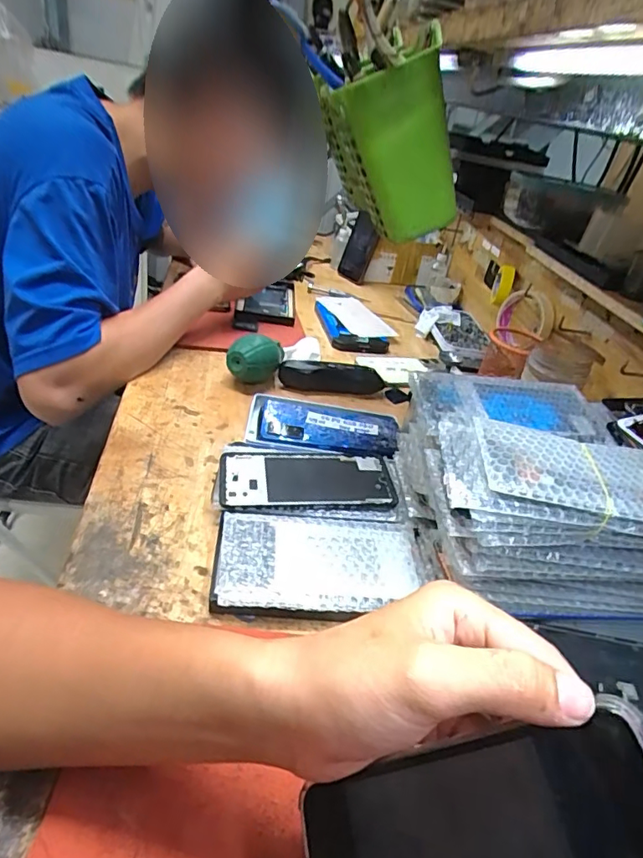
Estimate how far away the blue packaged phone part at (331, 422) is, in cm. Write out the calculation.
Endpoints: (247, 418), (397, 439)
Real span: about 17.4 cm
Span in pixels = sqrt((397 - 247)^2 + (439 - 418)^2) = 151 px
Focal length: about 520 px
Depth = focal length * real span / span in pixels = 520 * 17.4 / 151 = 59.9 cm
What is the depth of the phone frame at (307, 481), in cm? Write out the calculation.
Endpoints: (217, 482), (392, 481)
Real span: about 16.5 cm
Span in pixels = sqrt((392 - 217)^2 + (482 - 481)^2) = 175 px
Depth = focal length * real span / span in pixels = 520 * 16.5 / 175 = 49.0 cm
